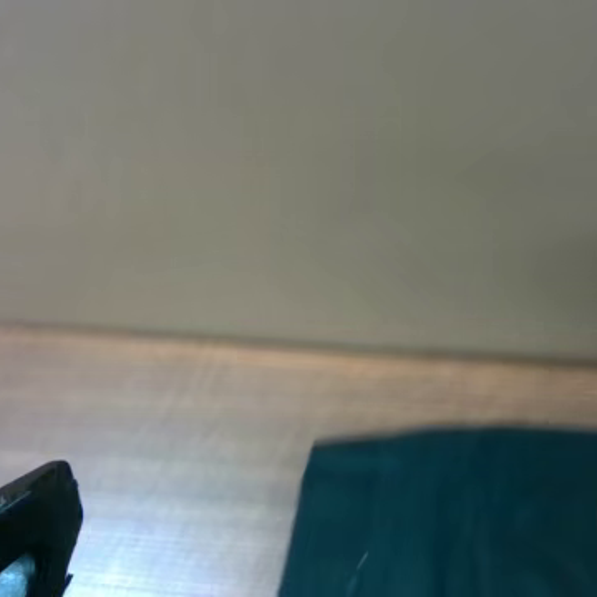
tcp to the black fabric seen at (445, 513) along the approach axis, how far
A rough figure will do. 12 centimetres ahead.
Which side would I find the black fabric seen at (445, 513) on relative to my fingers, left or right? right
